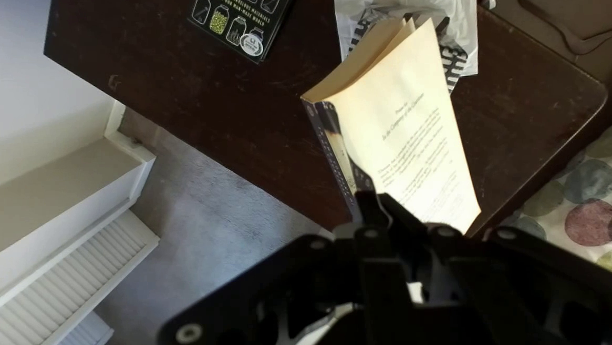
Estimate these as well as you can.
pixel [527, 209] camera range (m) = 1.272
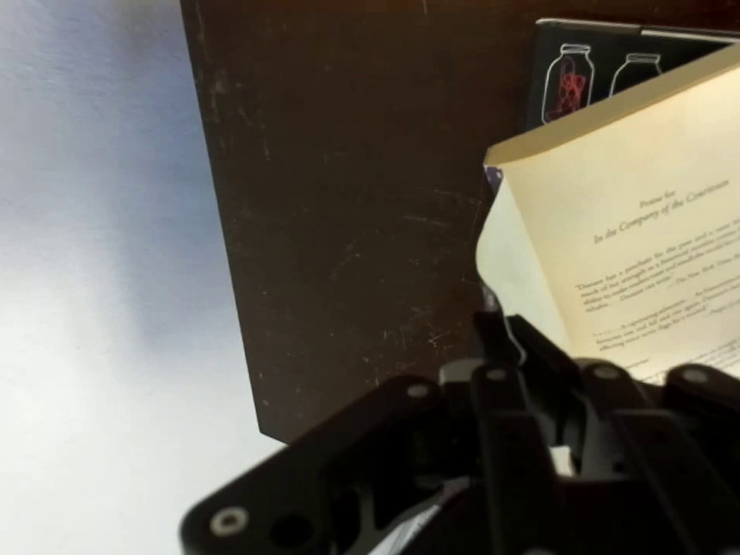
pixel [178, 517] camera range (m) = 0.977
